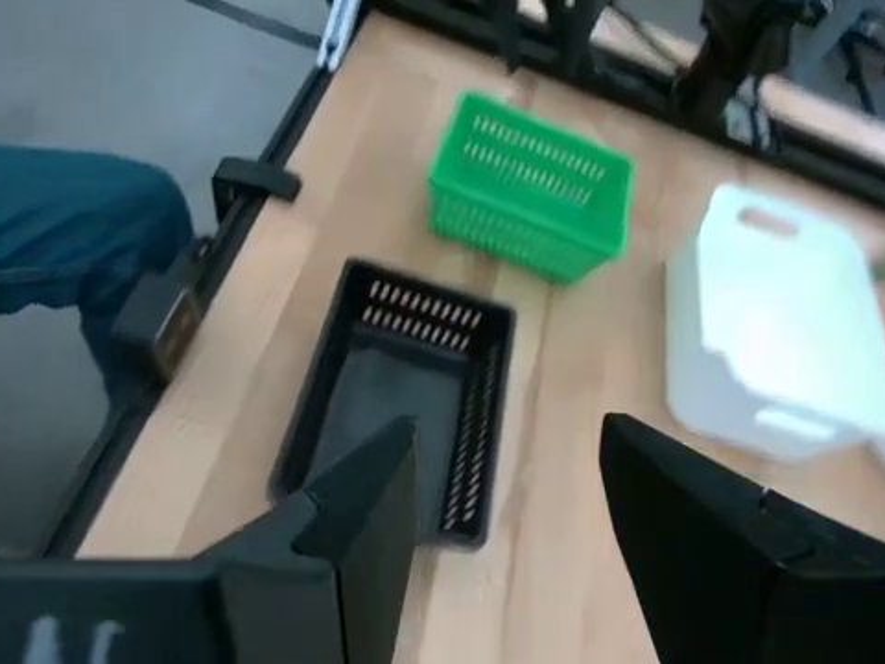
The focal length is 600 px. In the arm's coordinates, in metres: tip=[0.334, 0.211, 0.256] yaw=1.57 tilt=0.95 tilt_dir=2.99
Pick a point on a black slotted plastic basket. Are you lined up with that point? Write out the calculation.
Black slotted plastic basket: at (410, 358)
Going straight down, the gripper lands at: (373, 620)
Offset right in the image ≈ 0.013 m
Offset up in the image ≈ 0.161 m
Image right, in the arm's axes = (cos(yaw), sin(yaw)) = (cos(1.57), sin(1.57)) = (0.001, 1.000)
Image up, in the arm's axes = (-sin(yaw), cos(yaw)) = (-1.000, 0.001)
Move = offset right × image right + offset up × image up = 0.013 × (0.001, 1.000) + 0.161 × (-1.000, 0.001) = (-0.161, 0.013) m
Goal = tip + move = (0.334, 0.211) + (-0.161, 0.013) = (0.173, 0.224) m
Length of the move = √((-0.161)² + 0.013²) = 0.162 m
Lined up (within 0.02 m)? 0.162 ≥ 0.02, so no
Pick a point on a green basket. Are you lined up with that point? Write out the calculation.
Green basket: at (530, 185)
Going straight down, the gripper lands at: (373, 620)
Offset right in the image ≈ 0.109 m
Offset up in the image ≈ 0.343 m
Image right, in the arm's axes = (cos(yaw), sin(yaw)) = (cos(1.57), sin(1.57)) = (0.001, 1.000)
Image up, in the arm's axes = (-sin(yaw), cos(yaw)) = (-1.000, 0.001)
Move = offset right × image right + offset up × image up = 0.109 × (0.001, 1.000) + 0.343 × (-1.000, 0.001) = (-0.343, 0.109) m
Goal = tip + move = (0.334, 0.211) + (-0.343, 0.109) = (-0.009, 0.320) m
Length of the move = √((-0.343)² + 0.109²) = 0.360 m
Lined up (within 0.02 m)? 0.360 ≥ 0.02, so no
